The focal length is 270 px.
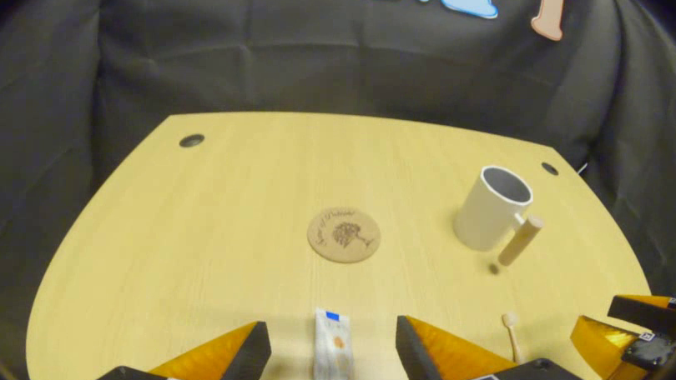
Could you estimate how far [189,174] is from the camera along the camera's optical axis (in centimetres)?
41.6

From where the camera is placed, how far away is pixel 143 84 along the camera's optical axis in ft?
1.935

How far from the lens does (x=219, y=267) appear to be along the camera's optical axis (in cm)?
28.1

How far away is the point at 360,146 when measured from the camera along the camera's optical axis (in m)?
0.537

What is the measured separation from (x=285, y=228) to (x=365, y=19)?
0.591 meters

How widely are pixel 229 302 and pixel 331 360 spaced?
130mm

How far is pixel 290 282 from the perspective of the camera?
0.913 ft

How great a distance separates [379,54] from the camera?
59.6cm

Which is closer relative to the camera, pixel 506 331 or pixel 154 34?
pixel 506 331

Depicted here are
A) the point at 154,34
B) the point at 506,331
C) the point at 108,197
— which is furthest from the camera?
the point at 154,34

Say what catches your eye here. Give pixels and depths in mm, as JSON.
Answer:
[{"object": "pale wooden desktop", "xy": [199, 249], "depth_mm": 298}, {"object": "white toothpaste tube", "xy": [332, 377], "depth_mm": 179}]

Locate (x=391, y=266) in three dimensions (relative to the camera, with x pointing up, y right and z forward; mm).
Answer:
(-105, 66, 307)

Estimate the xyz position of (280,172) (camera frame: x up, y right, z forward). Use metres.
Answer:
(0.035, -0.096, 0.442)

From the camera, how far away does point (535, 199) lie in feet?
1.435

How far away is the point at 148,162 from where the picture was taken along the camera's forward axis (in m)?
0.439

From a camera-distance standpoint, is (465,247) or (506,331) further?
(465,247)

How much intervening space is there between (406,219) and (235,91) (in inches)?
23.22

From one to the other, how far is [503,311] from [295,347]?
0.253 m
